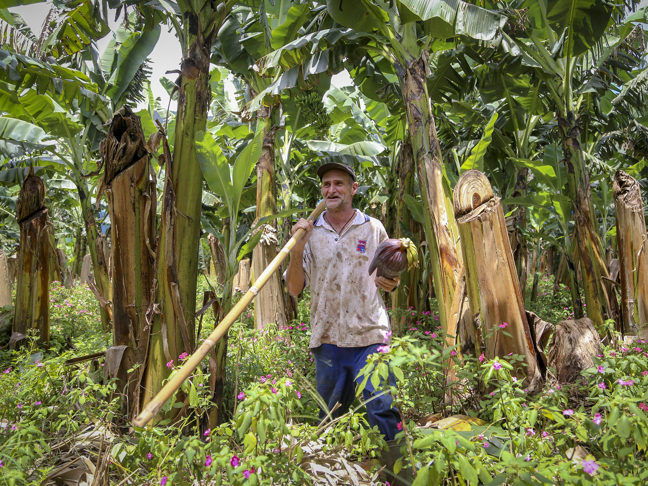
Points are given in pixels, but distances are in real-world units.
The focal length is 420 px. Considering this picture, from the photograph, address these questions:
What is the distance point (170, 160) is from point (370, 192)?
8881 millimetres

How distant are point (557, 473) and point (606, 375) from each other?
133 cm

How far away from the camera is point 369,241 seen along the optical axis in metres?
2.73

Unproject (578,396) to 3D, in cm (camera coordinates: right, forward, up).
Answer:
(166, 266, -100)

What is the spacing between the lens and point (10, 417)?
2.34 m

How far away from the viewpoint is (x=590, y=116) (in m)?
6.25

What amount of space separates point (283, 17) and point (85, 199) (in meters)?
4.02

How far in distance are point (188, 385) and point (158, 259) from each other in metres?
0.89

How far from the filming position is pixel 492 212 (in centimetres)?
259

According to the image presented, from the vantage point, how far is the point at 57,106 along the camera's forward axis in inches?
237

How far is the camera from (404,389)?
2.61 meters

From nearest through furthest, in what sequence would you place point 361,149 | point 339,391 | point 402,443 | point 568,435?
point 568,435
point 402,443
point 339,391
point 361,149

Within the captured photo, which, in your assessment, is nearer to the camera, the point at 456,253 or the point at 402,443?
the point at 402,443

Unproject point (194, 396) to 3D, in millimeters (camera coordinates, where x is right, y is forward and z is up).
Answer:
(-577, 1878, -685)

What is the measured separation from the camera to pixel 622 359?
2.15 m

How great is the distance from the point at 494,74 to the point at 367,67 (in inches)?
65.8

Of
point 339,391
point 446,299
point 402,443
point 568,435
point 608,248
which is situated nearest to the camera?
point 568,435

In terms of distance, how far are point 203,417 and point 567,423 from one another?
2.27 meters

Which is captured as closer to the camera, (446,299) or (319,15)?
(446,299)

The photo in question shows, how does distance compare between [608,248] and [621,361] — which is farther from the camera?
[608,248]

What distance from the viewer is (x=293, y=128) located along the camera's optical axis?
651 cm

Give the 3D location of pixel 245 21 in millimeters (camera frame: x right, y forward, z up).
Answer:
(-1062, 5690, 2999)

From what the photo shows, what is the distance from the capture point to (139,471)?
202 cm
